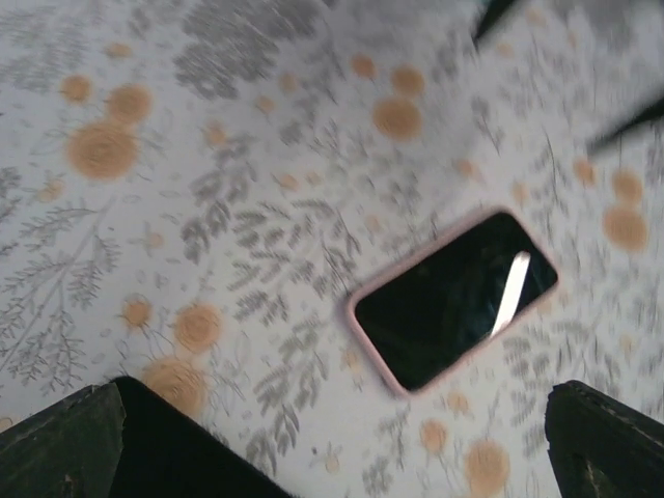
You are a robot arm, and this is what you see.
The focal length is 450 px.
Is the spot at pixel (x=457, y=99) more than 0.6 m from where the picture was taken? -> no
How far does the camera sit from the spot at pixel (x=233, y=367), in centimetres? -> The spot at pixel (x=233, y=367) sits 27.3 cm from the camera.
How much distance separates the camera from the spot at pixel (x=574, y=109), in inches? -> Along the camera's viewing axis, the spot at pixel (x=574, y=109) is 15.6 in out.
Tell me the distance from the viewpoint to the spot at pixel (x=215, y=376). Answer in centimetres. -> Looking through the camera, the spot at pixel (x=215, y=376) is about 27.0 cm away.
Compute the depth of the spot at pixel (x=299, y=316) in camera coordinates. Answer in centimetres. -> From the viewpoint of this photo, the spot at pixel (x=299, y=316) is 29.1 cm away.
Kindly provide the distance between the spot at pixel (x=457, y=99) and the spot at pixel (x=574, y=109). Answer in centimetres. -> The spot at pixel (x=457, y=99) and the spot at pixel (x=574, y=109) sit about 11.0 cm from each other.
